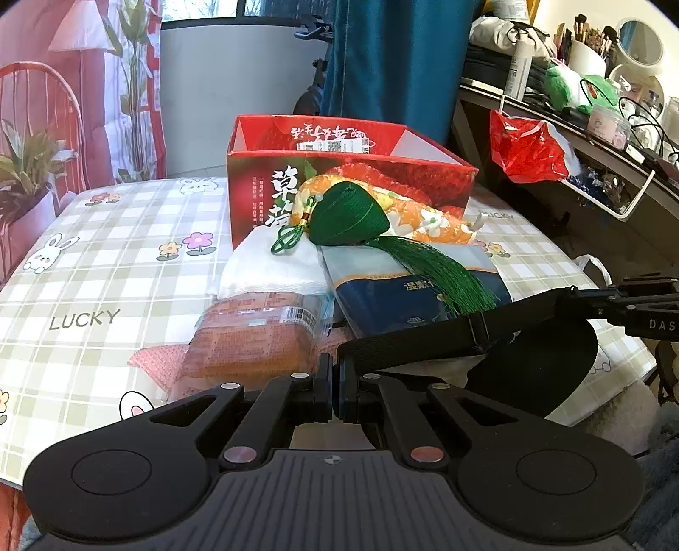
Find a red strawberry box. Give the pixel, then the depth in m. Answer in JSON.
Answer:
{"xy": [352, 169], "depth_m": 0.328}

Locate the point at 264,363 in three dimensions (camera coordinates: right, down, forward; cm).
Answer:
(-4.3, 4.8, 19.0)

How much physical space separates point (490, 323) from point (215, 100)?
2090 millimetres

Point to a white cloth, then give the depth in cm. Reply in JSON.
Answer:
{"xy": [272, 267], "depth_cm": 26.2}

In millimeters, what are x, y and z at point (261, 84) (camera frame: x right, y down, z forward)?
(-469, -1312, 1724)

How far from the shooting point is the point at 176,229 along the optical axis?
0.401 metres

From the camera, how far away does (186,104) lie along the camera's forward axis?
1.597 metres

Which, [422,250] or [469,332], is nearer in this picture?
[469,332]

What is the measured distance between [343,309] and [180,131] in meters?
2.032

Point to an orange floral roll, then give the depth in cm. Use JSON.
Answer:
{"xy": [424, 221], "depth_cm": 32.9}

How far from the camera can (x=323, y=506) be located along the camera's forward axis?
0.149 feet

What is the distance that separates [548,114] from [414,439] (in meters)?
0.727

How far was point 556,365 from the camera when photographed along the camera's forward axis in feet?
0.608

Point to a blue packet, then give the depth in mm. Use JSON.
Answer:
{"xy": [406, 296], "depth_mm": 234}

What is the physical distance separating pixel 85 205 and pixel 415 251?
0.561 metres

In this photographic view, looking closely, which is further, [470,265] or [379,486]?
[470,265]

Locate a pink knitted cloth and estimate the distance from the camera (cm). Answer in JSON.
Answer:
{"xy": [156, 360], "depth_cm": 22.1}

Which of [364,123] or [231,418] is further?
[364,123]

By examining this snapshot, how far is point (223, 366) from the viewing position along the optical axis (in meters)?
0.190

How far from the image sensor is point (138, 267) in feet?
1.080

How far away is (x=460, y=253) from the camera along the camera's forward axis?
28.8cm

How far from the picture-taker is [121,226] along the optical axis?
0.392 metres

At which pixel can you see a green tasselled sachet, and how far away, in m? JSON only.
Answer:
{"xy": [347, 221], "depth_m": 0.261}
